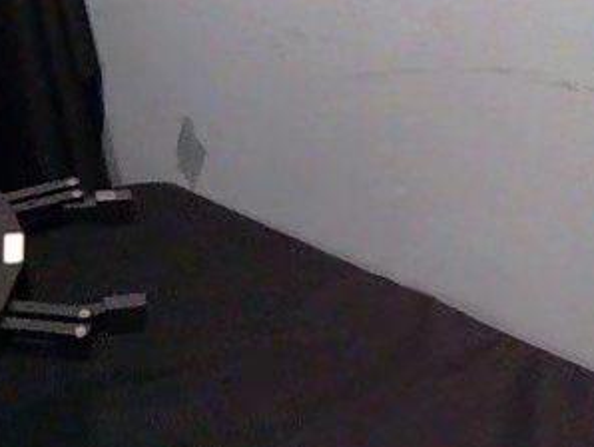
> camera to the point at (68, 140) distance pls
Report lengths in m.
That's 1.011 meters.
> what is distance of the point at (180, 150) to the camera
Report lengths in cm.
Depth: 88.6 centimeters.
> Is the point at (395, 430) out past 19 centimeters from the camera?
Yes
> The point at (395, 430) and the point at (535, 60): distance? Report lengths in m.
My estimate is 0.229 meters.
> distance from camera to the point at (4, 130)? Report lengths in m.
Somewhere near 1.006 meters.
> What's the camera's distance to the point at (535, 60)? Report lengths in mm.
451 millimeters.
